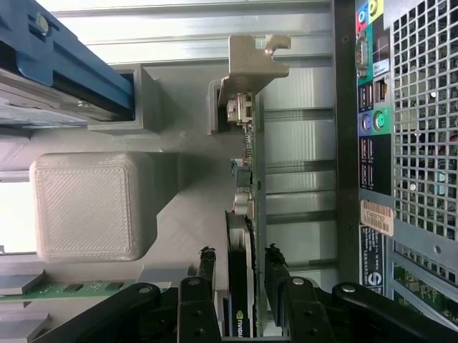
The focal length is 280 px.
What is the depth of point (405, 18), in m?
0.145
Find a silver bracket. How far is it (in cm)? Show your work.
Pixel: (253, 69)
Endpoints: (229, 70), (288, 70)
Size in the image = 288 − 229 = 59 px
Real size ≈ 1.9 cm
Distance = focal length × real size ÷ size in the image = 280 × 1.9 ÷ 59 = 9.0 cm
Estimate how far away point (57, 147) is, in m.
0.204
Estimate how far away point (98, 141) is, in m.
0.205
